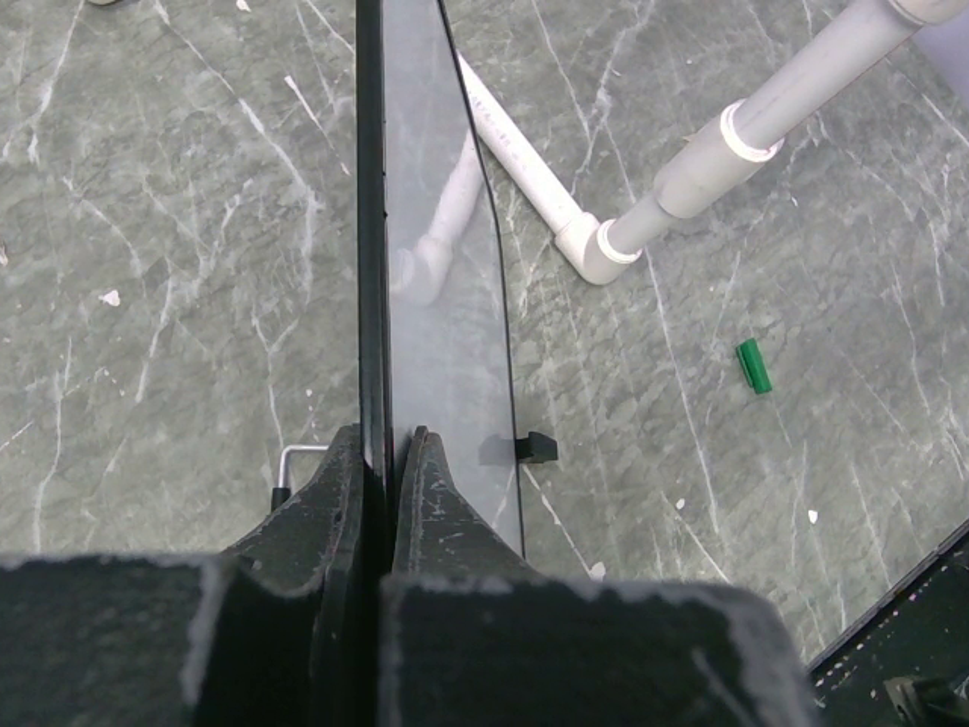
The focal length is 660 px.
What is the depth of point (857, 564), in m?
0.465
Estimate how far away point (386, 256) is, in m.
0.137
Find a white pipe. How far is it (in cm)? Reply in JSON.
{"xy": [753, 129], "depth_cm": 31.1}
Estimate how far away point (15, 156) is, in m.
0.420
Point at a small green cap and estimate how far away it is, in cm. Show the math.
Pixel: (753, 365)
Endpoints: (744, 341), (762, 393)
Apparent size = √((762 - 744)² + (393 - 341)²) = 55 px
Physical size ≈ 4.0 cm
Distance = focal length · physical size / apparent size = 660 · 4.0 / 55 = 48.0 cm
